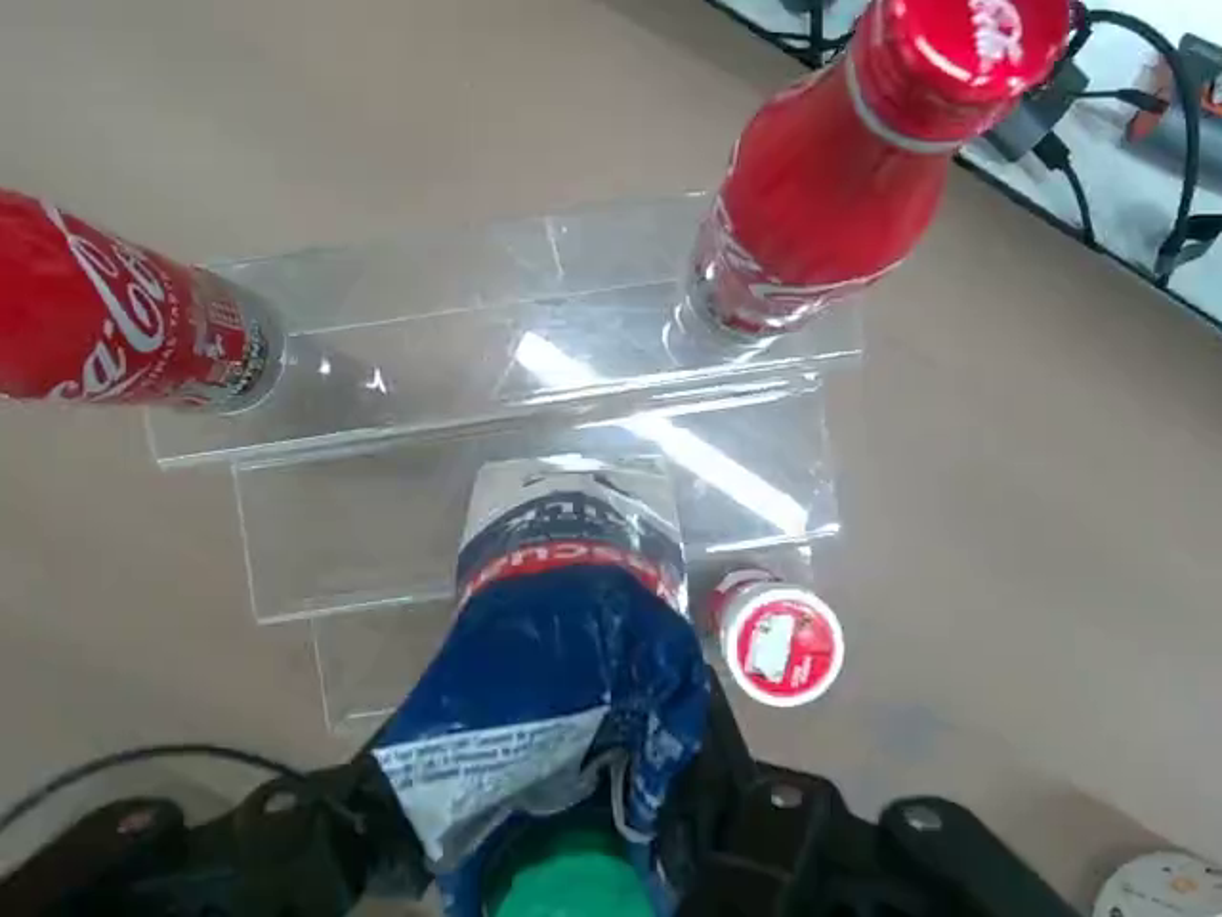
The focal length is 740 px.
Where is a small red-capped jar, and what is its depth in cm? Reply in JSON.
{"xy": [774, 640], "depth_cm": 33.7}
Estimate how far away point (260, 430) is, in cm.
29.1
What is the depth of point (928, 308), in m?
0.447
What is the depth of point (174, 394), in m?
0.234
